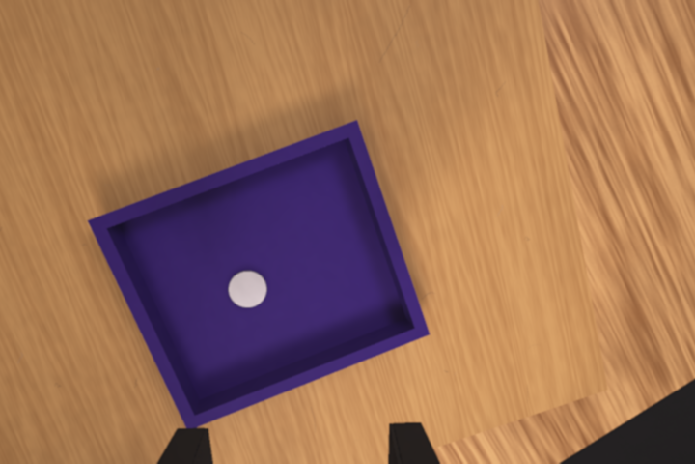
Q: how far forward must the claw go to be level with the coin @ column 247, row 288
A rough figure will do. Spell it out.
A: eight centimetres
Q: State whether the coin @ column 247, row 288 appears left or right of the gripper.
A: left
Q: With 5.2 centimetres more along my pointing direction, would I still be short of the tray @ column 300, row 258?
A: yes
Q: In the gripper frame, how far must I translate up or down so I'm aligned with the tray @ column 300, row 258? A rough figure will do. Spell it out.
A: up three centimetres
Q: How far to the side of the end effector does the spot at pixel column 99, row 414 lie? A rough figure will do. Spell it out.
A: left eleven centimetres
